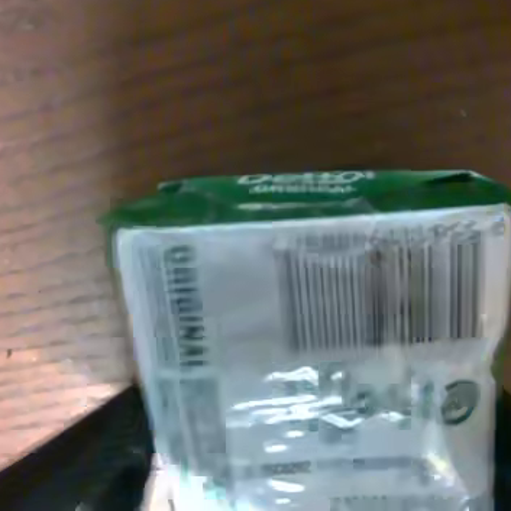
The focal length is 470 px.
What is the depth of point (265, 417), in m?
0.067
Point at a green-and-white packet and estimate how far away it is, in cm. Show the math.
Pixel: (319, 323)
Edge pixels: (132, 340), (503, 340)
Apparent size = 503 - 132 = 371 px
True size ≈ 5.0 cm
Depth = focal length × true size / apparent size = 470 × 5.0 / 371 = 6.3 cm
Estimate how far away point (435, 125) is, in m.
0.080
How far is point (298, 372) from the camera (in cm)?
6.4
